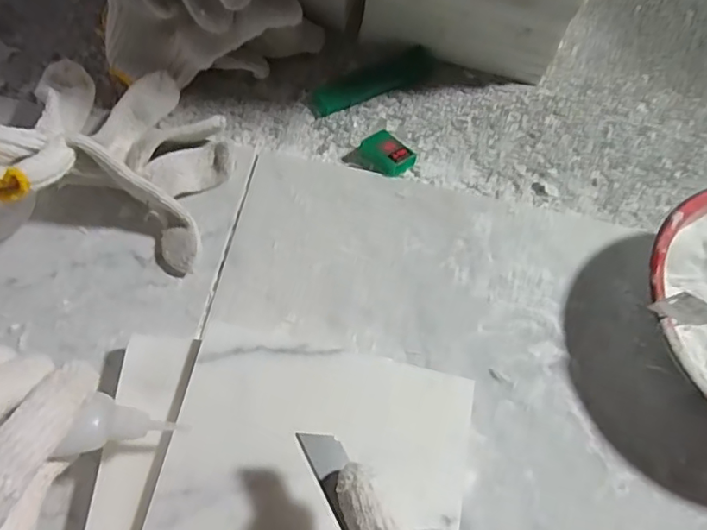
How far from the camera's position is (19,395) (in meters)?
0.232

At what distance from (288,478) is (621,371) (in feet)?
0.710

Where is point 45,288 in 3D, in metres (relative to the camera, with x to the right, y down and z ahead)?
(-0.195, 0.015, 0.332)

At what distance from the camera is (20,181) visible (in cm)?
27.0

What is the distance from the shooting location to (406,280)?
362 millimetres

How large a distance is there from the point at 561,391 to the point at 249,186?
0.242m

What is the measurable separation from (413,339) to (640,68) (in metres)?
0.321

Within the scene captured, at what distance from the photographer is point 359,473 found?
23.4cm

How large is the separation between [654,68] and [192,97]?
38.4cm

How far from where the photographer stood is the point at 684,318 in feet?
1.114

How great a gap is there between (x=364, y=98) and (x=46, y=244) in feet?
0.840

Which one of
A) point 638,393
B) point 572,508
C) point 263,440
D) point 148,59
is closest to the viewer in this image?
point 263,440

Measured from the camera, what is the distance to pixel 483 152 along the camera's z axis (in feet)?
1.392

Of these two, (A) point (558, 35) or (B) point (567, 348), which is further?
(A) point (558, 35)

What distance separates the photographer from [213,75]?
1.392 feet

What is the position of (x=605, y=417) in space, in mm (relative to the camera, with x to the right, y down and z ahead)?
(152, 92, 342)

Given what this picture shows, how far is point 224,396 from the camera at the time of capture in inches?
11.39

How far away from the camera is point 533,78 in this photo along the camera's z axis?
0.452 metres

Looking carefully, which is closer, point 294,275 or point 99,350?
point 99,350

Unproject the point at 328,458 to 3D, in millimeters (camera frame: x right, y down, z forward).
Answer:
(-12, 90, 253)

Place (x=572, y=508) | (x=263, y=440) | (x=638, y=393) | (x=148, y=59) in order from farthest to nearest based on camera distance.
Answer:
(x=148, y=59) > (x=638, y=393) > (x=572, y=508) > (x=263, y=440)

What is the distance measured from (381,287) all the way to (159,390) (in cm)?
15.1

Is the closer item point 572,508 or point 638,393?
point 572,508
